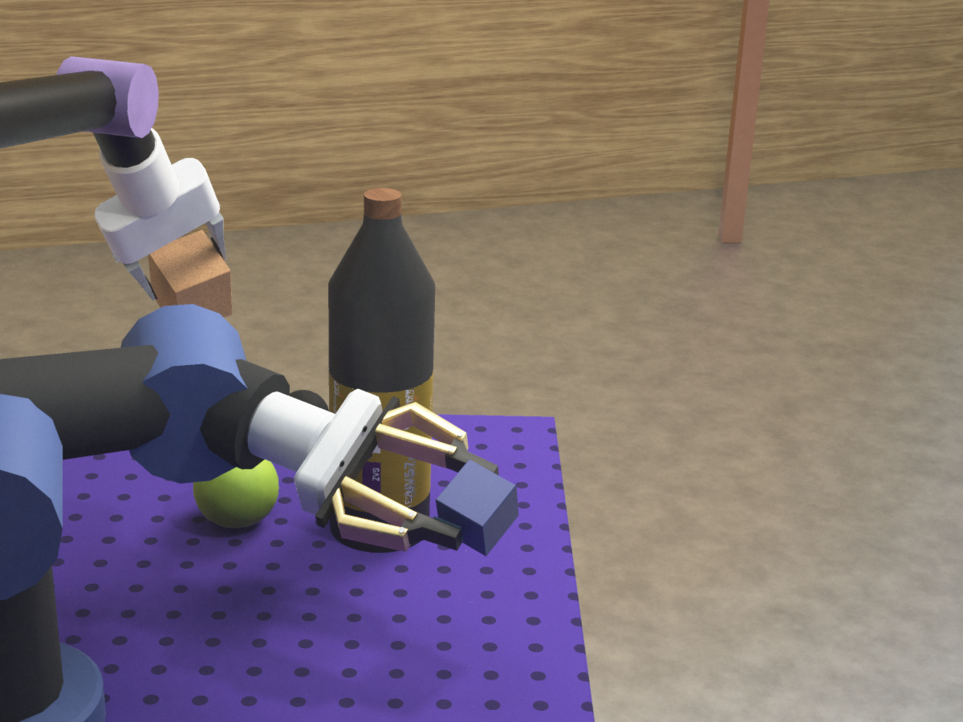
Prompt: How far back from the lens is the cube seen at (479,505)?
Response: Approximately 1.12m.

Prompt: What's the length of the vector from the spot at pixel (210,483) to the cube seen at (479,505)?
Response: Approximately 0.33m.

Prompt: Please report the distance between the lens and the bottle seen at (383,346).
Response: Approximately 1.28m.

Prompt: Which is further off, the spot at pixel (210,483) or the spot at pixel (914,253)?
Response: The spot at pixel (914,253).

